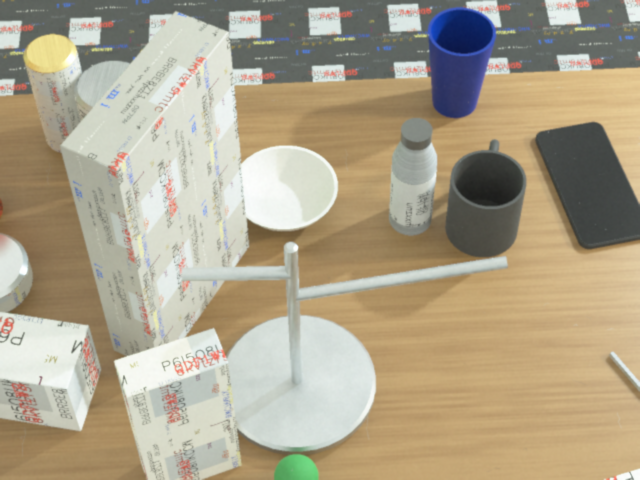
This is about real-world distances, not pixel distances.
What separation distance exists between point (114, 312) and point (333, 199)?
0.265 m

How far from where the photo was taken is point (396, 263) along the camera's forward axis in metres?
1.326

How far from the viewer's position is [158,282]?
116.6 centimetres

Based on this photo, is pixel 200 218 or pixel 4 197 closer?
pixel 200 218

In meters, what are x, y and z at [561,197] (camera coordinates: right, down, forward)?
(0.251, -0.044, 1.364)

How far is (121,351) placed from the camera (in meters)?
1.262

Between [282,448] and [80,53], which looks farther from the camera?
[80,53]

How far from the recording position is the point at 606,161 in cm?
139.1

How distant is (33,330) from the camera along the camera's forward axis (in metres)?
1.190

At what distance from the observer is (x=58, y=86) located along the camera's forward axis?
1326mm

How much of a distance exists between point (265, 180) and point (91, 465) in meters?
0.359

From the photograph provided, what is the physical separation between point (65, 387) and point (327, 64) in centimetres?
146.6

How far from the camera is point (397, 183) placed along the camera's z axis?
128.9 cm

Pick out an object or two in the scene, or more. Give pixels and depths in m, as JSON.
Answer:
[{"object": "bottle", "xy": [413, 178], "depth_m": 1.272}, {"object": "can", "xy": [54, 85], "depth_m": 1.324}]

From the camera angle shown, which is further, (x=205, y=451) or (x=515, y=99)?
(x=515, y=99)

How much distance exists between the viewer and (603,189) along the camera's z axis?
4.490 ft

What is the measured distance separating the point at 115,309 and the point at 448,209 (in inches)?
13.77

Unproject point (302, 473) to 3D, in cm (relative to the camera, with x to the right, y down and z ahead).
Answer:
(-1.5, 20.4, 114.9)
